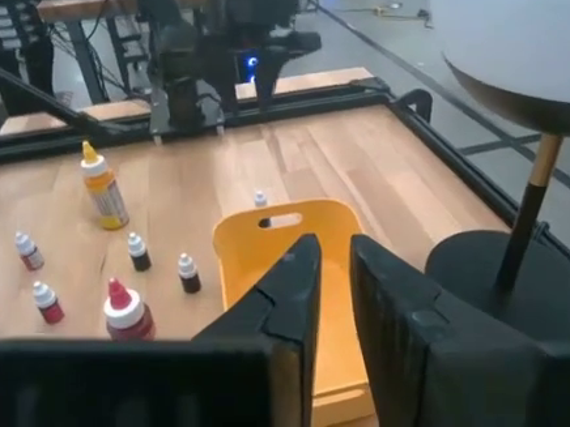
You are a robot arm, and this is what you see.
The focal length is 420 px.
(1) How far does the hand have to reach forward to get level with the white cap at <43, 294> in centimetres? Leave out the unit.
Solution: 25.3
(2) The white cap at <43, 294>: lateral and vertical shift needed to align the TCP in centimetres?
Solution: 25.6 left / 18.6 down
